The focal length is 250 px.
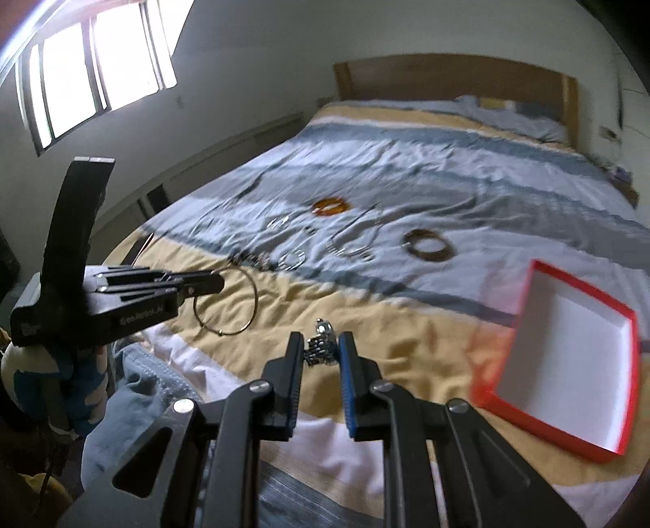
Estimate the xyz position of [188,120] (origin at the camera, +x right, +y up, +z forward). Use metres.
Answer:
(-0.820, 0.949, 1.171)

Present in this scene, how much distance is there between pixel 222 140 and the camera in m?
1.434

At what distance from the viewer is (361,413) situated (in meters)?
0.071

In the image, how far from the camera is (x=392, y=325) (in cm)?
26.0

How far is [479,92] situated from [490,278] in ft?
5.325

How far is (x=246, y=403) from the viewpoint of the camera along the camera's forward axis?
0.069 m

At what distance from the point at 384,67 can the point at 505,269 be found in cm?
179.4

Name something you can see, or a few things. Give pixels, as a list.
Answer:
- bangle (226, 303)
- silver link bracelet (321, 347)
- window (98, 69)

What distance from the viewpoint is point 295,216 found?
19.97 inches

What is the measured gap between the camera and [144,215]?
115.5 cm

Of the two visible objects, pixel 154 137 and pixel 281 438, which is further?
pixel 154 137

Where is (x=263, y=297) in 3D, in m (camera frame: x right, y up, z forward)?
(-0.081, -0.034, 0.339)

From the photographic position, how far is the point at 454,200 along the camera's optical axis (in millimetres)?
441

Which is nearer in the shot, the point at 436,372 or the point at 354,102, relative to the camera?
the point at 436,372

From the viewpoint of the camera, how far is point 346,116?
127.2cm

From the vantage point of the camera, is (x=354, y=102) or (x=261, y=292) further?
(x=354, y=102)

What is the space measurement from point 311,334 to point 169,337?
232 mm

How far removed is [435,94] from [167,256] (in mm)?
1787
